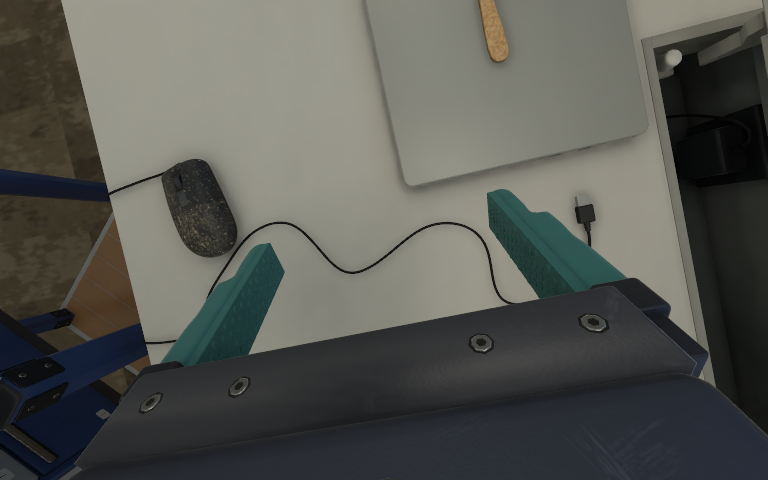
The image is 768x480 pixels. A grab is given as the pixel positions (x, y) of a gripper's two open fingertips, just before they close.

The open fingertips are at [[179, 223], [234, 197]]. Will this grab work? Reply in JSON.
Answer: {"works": true}

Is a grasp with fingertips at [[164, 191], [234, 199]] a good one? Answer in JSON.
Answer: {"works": true}

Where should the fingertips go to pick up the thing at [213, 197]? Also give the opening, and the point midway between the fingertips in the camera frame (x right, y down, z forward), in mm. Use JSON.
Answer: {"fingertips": [[195, 257], [237, 195]], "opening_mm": 89, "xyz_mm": [-192, -15, 340]}

